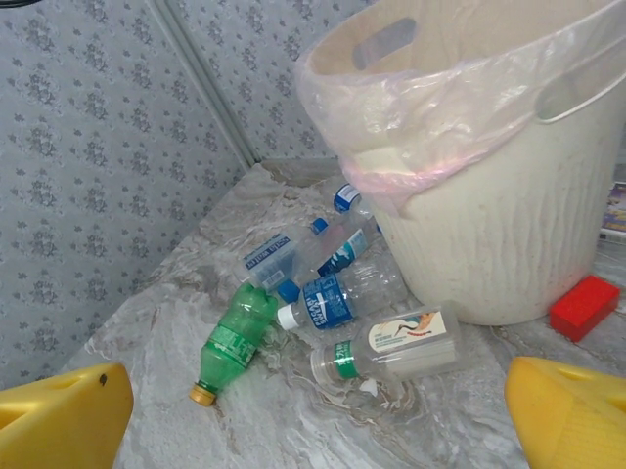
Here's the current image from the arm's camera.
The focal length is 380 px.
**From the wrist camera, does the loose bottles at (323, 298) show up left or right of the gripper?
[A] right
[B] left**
[A]

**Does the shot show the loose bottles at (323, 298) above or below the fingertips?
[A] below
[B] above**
[B]

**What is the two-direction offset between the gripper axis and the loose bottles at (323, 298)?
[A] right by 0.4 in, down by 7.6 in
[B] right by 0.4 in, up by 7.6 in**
[A]

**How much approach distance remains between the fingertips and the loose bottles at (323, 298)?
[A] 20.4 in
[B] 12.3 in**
[B]

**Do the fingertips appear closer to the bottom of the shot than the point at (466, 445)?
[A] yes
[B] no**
[B]

